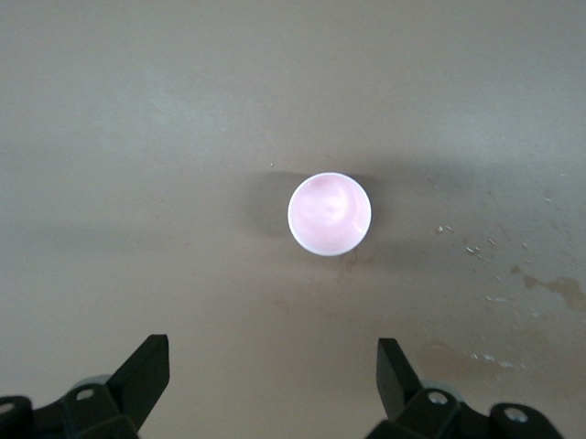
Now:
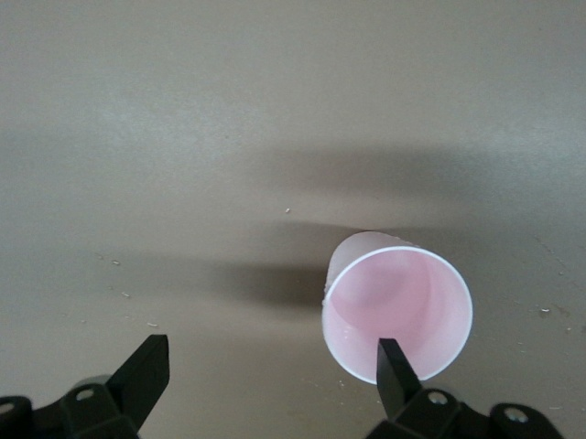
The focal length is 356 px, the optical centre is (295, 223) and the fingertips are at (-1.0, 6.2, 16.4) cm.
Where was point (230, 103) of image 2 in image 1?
[225, 96]
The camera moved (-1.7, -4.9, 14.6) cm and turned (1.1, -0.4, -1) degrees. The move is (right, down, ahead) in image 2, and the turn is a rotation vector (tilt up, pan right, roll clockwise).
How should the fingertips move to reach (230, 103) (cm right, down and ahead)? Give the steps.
In image 1: (225, 96)
Lens distortion: small
Corrected for the turn = (225, 96) rotated by (-1.1, 0.4, 1) degrees = (230, 103)
Disparity in x = 230 - 230 = 0 px, too small to triangulate
Depth by eye ≈ 23.8 cm
Right of the camera = (x - centre x) × depth / focal length = (230 - 295) × 23.8 / 356 = -4.3 cm
Down from the camera = (y - centre y) × depth / focal length = (103 - 223) × 23.8 / 356 = -8.0 cm
Offset = (right, down, depth) - fingertips = (-4.3, -8.0, 23.8) - (-1.0, 6.2, 16.4) = (-3.3, -14.2, 7.4) cm
Would the fingertips close on that exact spot? no
